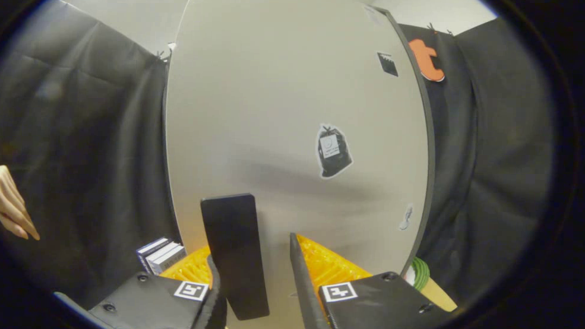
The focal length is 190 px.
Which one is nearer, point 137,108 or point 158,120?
point 137,108

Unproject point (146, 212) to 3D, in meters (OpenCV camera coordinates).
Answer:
(-0.611, 0.244, 0.637)

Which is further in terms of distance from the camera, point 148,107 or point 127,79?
point 148,107

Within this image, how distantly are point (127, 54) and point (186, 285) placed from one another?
3.612ft

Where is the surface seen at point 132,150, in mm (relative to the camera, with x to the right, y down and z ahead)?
(-685, -63, 627)

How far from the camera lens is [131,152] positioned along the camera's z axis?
2.038ft

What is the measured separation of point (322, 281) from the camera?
0.271 ft

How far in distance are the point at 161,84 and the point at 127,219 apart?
83.6 cm

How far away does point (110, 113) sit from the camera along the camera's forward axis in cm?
51.3

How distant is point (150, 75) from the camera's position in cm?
73.5

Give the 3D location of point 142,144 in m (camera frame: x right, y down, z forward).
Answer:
(-0.674, -0.099, 0.689)

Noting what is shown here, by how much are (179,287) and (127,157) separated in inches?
33.08

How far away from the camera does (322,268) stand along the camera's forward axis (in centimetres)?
9.6

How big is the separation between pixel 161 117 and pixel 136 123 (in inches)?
6.76

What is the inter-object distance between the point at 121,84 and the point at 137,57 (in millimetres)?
226

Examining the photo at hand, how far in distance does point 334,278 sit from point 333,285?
1.5 centimetres

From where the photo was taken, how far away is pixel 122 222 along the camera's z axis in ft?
1.633

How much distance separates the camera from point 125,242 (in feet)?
1.570

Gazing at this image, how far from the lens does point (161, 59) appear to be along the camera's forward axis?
0.807m

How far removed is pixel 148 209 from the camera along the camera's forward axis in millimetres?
651

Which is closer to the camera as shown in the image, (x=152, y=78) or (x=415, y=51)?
(x=415, y=51)
